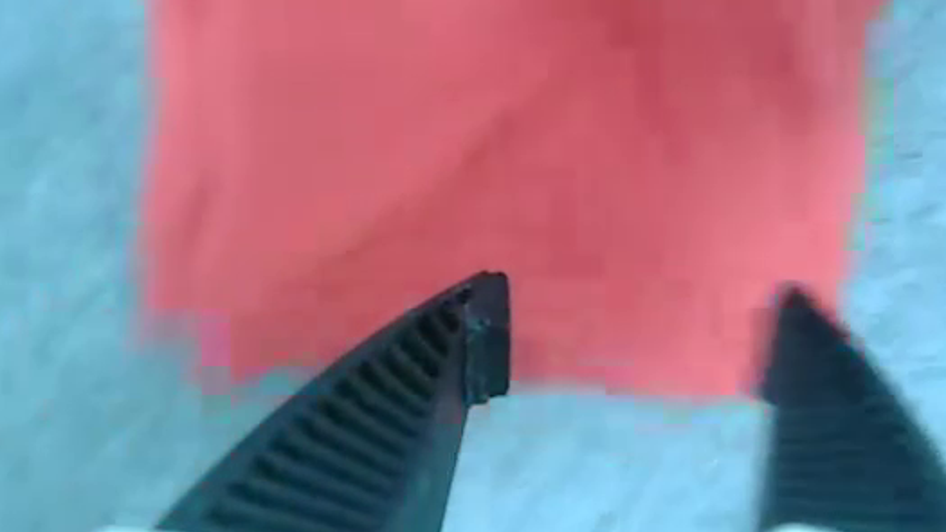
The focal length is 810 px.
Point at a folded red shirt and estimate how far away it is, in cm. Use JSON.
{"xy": [510, 38], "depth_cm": 18.8}
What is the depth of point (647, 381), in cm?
21.7
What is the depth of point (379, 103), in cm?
18.8
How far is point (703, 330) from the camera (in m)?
0.215
